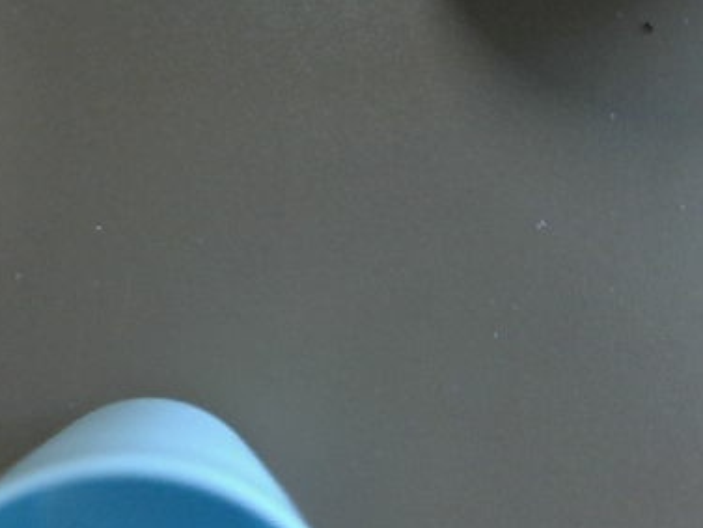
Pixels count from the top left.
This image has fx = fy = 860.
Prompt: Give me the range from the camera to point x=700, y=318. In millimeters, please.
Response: About 227 millimeters.

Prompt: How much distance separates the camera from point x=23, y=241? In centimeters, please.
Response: Depth: 20.8 centimeters.

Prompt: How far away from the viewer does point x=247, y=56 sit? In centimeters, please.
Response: Looks like 21.6 centimeters.

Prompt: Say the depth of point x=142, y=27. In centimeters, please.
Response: 21.3 centimeters, roughly.

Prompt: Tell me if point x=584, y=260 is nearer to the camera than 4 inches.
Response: nope

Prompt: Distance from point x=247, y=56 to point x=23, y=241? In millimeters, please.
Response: Around 73 millimeters.

